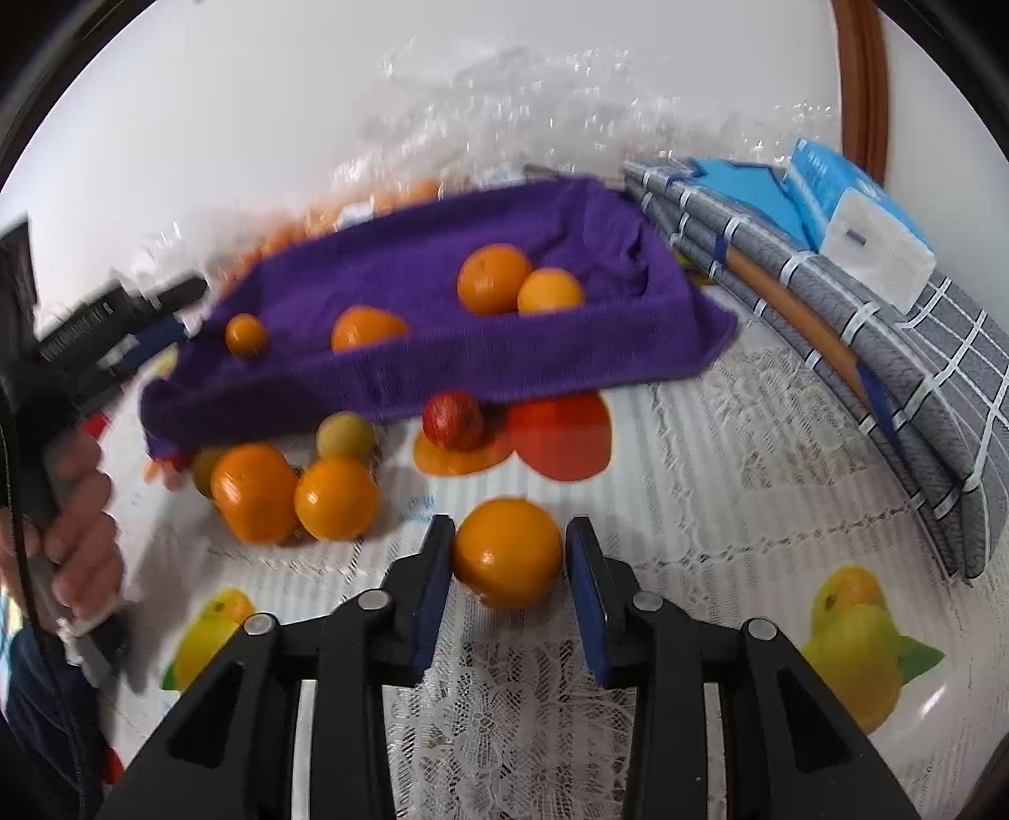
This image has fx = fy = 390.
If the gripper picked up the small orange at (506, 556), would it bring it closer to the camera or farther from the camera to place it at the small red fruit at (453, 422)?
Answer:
farther
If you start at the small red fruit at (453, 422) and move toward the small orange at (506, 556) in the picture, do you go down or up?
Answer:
down
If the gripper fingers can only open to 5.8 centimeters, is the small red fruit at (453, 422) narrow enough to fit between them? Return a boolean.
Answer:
true
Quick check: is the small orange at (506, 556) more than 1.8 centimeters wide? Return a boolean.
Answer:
true
